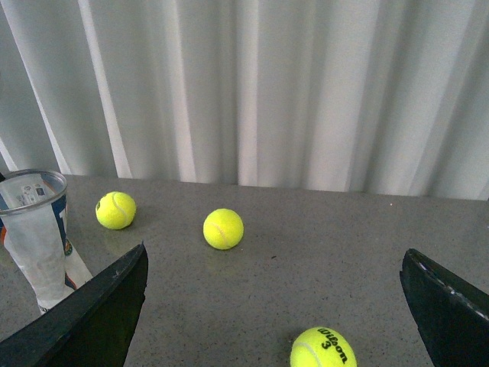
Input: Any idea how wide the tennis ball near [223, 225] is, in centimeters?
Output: That'd be about 6.7 cm.
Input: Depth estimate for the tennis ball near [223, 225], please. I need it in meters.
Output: It's 0.499 m away.
